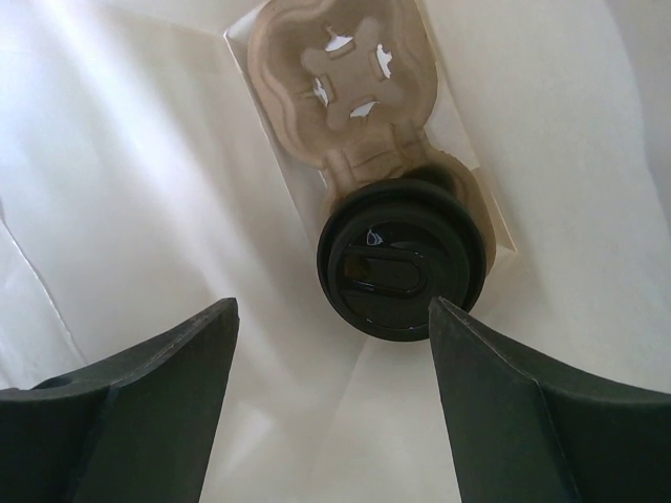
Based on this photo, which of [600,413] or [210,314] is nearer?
[600,413]

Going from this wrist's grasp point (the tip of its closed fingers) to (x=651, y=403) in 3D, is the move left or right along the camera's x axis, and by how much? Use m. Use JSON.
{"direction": "right", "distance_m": 0.036}

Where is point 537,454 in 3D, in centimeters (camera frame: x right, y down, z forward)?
(3.4, 3.4, 7.0)

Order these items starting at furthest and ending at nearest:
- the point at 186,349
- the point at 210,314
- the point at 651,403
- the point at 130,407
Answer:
1. the point at 210,314
2. the point at 186,349
3. the point at 130,407
4. the point at 651,403

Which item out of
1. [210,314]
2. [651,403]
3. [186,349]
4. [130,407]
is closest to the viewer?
[651,403]

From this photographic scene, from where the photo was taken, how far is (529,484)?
73 millimetres

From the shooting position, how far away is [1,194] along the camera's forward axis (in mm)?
293

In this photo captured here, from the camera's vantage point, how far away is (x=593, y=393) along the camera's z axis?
0.219ft

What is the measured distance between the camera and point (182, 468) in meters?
0.098

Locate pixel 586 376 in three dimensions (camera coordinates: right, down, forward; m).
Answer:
(0.050, 0.024, 0.081)

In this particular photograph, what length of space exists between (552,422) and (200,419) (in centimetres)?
8.6

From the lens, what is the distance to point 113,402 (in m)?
0.068

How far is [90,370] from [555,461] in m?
0.088

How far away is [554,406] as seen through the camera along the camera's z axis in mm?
64

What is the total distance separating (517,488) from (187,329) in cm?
8.5

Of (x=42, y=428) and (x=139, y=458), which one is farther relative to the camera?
(x=139, y=458)

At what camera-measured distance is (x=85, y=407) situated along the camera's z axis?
61mm

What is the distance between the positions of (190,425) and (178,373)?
0.058 ft

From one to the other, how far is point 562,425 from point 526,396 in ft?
0.038

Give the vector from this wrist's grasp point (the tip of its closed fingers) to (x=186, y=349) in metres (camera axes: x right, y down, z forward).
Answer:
(-0.035, 0.004, -0.049)

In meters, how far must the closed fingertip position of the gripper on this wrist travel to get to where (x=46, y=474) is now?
0.101

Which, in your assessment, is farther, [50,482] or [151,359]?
[151,359]

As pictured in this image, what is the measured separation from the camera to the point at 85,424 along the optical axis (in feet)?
0.199

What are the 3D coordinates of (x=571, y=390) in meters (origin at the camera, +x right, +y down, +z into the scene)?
(0.040, 0.023, 0.069)

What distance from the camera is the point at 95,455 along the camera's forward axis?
2.49 inches

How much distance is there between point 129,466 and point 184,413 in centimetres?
2.5
